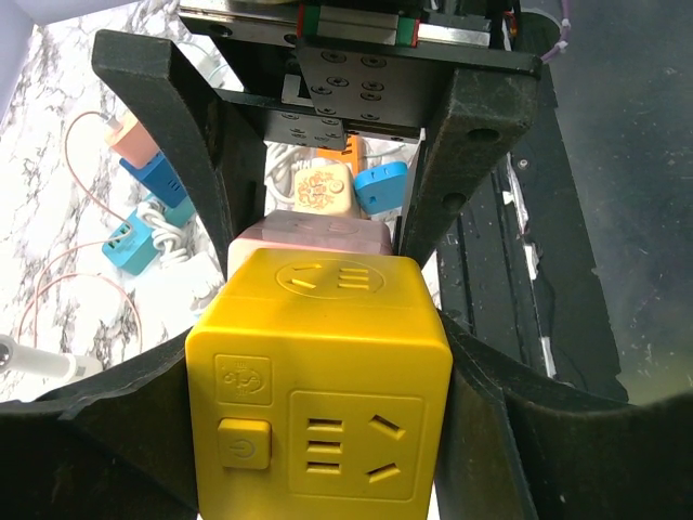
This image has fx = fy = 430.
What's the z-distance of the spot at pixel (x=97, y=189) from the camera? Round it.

61 cm

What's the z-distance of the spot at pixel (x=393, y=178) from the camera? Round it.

41 cm

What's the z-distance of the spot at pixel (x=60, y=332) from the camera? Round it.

54 cm

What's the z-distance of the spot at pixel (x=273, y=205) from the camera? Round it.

50 cm

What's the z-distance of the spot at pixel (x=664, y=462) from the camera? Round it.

4 cm

